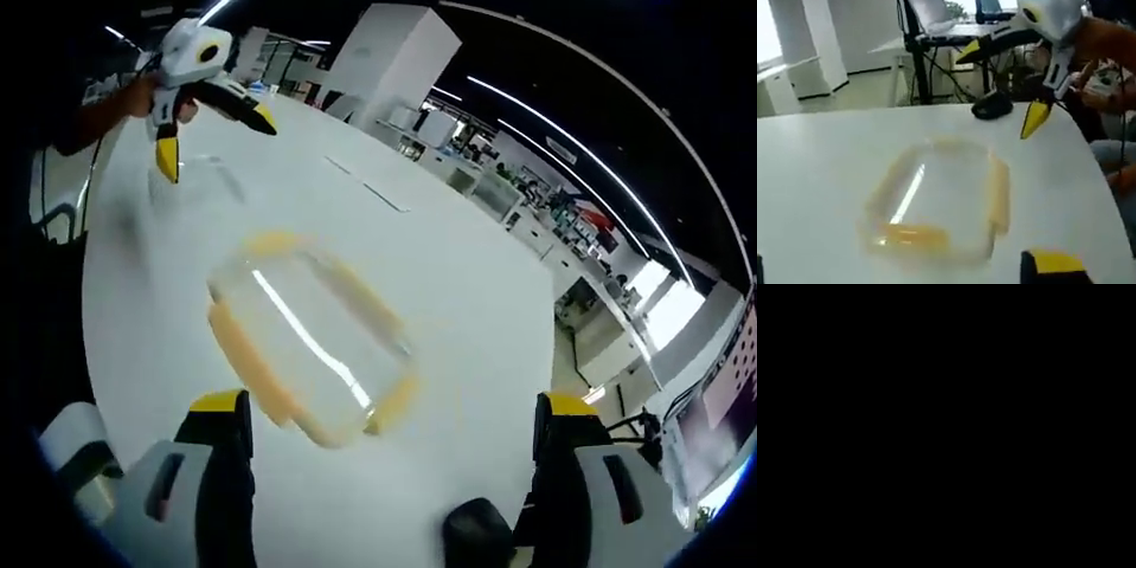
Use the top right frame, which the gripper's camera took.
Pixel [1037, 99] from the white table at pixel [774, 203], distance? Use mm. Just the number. 398
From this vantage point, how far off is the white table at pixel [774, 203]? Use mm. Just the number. 309
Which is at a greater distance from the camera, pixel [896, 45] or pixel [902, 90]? pixel [902, 90]
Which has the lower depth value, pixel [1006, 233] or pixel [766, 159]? pixel [1006, 233]
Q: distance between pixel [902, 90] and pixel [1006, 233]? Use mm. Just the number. 3081
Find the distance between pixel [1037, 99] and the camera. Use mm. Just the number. 294
